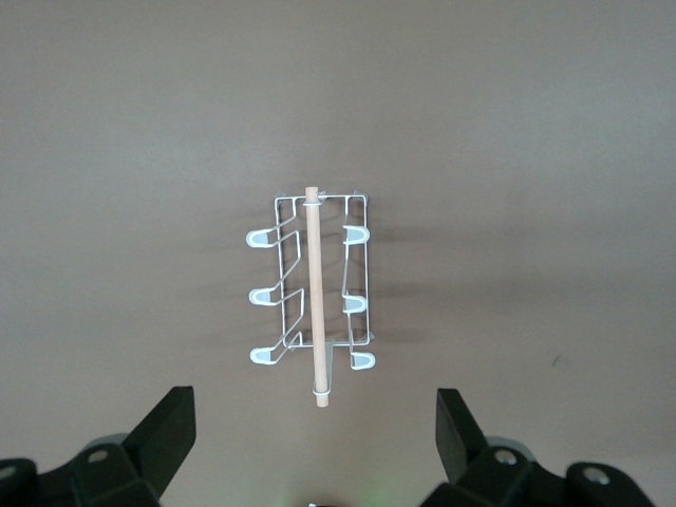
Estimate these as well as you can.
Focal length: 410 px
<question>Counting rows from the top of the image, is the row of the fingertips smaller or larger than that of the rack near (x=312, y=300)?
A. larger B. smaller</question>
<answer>A</answer>
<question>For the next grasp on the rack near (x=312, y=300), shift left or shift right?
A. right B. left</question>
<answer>B</answer>
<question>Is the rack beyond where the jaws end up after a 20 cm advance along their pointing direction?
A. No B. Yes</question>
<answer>B</answer>
